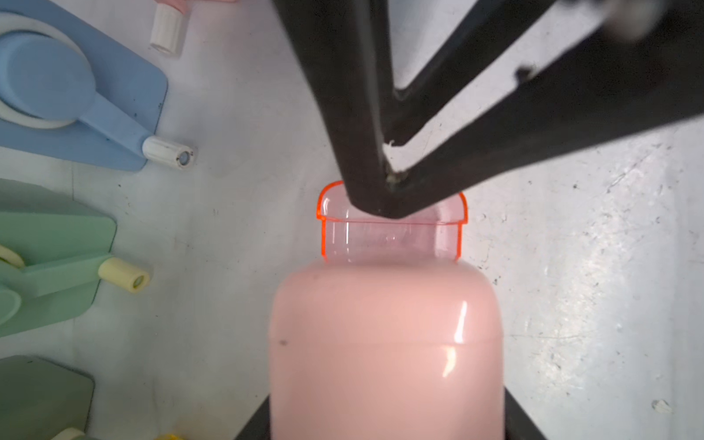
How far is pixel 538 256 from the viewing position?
0.125 m

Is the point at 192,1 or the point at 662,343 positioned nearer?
the point at 662,343

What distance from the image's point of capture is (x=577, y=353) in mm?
121

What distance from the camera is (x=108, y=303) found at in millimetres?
171

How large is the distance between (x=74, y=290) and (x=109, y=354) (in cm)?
3.8

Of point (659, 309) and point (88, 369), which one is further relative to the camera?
point (88, 369)

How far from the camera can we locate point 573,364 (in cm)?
12.1

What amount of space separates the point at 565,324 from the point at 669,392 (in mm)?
47

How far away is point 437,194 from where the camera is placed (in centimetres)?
6.6

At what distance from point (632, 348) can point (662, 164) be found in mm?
75

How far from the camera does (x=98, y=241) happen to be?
6.42 inches

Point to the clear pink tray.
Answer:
(391, 241)

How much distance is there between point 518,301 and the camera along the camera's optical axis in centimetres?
12.6

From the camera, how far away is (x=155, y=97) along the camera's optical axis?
0.161 m

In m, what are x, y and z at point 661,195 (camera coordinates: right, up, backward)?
(0.132, 0.010, -0.115)

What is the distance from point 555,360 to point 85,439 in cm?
21.2

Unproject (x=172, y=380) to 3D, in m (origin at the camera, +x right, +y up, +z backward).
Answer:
(-0.090, -0.076, -0.162)

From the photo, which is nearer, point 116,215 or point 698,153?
point 698,153

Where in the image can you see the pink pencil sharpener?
(384,361)
